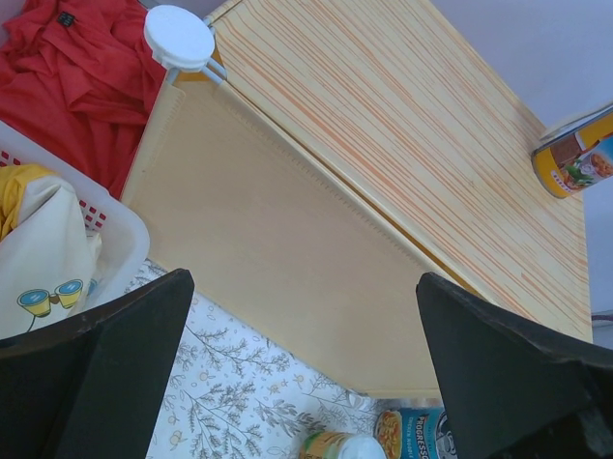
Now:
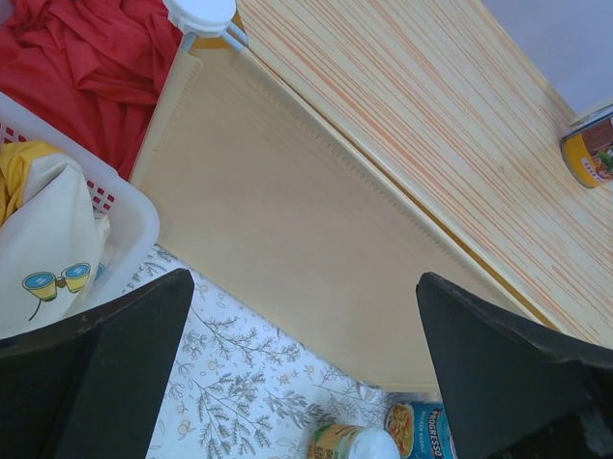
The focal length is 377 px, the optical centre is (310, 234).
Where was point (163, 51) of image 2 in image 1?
[153, 74]
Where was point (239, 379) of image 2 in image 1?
[229, 389]
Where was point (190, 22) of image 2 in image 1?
[172, 61]
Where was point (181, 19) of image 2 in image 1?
[164, 58]
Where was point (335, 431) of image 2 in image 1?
[324, 438]
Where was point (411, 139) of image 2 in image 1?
[382, 159]
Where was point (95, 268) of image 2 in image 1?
[87, 284]
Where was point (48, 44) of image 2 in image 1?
[42, 69]
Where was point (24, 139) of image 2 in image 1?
[19, 162]
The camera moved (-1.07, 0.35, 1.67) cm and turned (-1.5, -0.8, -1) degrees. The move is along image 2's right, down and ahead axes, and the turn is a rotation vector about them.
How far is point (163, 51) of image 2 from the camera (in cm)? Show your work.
Match in image 1: (153, 74)
Lens distortion: small
Corrected for the turn = (153, 74) rotated by (1.5, 0.8, 1) degrees = (160, 60)
Shift in y = 60 − 51 = 9 px, too small to triangulate
Estimated depth ≈ 46.7 cm
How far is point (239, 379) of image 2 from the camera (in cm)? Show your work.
Match in image 1: (229, 389)
Lens distortion: small
Corrected for the turn = (229, 389) rotated by (1.5, 0.8, 1) degrees = (233, 376)
Shift in x = 233 − 239 = -6 px, too small to triangulate
Estimated depth ≈ 43.9 cm
